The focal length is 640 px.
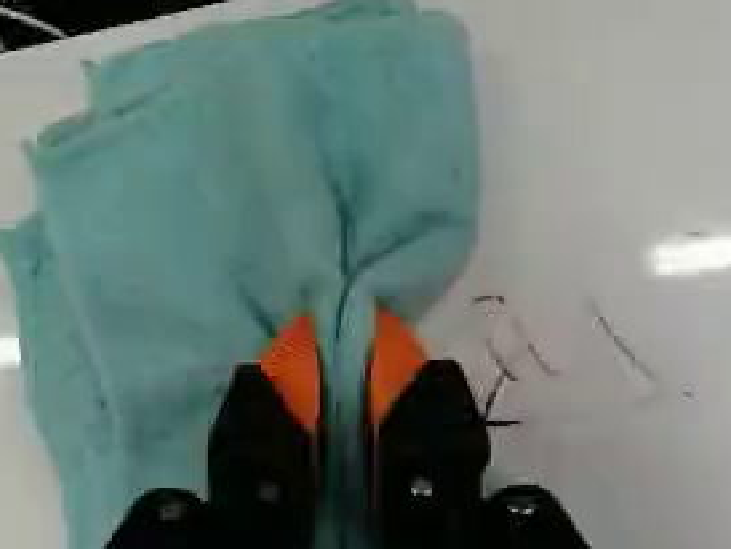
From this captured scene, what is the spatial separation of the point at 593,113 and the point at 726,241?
0.210ft

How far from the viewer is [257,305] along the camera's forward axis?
0.20m

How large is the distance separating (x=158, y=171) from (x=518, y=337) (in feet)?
0.43

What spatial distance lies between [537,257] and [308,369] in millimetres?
96

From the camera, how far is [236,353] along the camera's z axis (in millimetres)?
194

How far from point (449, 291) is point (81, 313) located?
121 mm

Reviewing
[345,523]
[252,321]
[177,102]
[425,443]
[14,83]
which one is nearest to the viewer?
[425,443]

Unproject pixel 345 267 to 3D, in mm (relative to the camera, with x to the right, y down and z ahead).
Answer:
(-6, -3, 200)

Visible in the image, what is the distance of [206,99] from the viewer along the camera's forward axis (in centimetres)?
21.8

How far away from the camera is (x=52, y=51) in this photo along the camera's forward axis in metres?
0.29

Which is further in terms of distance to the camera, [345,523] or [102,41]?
[102,41]

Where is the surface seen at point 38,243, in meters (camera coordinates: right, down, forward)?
(-0.115, -0.011, 0.218)

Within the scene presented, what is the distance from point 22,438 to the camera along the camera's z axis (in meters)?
0.22

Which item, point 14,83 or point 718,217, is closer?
point 718,217

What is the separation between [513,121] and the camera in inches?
9.43

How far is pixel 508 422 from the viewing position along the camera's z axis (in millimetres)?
202

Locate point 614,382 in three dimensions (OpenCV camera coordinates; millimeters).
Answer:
(77, 33, 202)

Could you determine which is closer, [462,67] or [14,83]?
[462,67]

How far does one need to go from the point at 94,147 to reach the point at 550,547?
18.7cm

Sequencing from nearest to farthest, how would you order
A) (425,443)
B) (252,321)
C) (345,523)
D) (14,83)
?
(425,443), (345,523), (252,321), (14,83)

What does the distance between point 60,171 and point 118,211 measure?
30 mm

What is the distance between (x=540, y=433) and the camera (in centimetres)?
19.9

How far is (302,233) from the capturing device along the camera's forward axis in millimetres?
201
